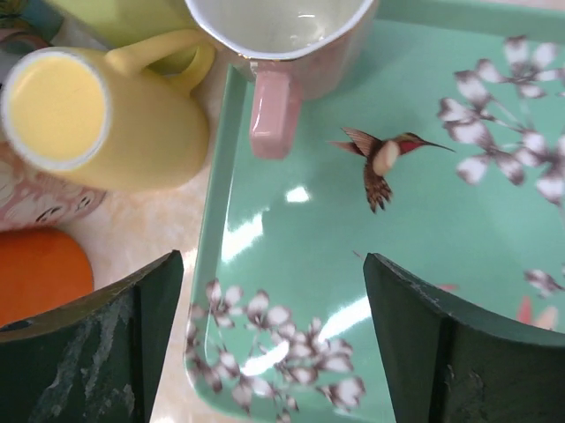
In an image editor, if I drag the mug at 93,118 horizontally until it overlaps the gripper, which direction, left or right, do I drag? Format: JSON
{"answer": "right"}
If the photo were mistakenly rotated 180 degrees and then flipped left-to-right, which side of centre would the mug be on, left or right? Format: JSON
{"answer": "left"}
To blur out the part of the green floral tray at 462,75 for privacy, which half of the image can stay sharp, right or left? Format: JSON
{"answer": "left"}
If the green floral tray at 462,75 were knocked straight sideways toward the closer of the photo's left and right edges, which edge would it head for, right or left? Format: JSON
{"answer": "right"}
